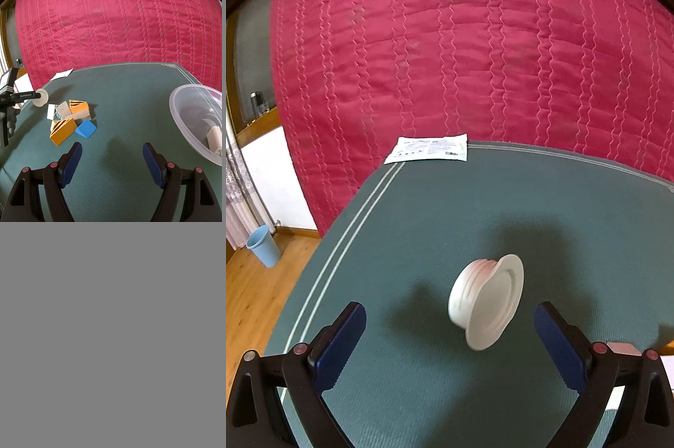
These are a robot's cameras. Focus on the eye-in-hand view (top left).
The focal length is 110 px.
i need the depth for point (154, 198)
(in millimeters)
89 millimeters.
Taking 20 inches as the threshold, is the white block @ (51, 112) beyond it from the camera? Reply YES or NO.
NO.
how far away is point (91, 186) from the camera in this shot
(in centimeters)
11.6 centimeters.
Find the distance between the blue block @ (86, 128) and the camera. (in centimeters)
19.1 centimeters.
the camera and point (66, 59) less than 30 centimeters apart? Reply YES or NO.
NO.
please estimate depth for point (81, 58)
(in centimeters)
59.7 centimeters.
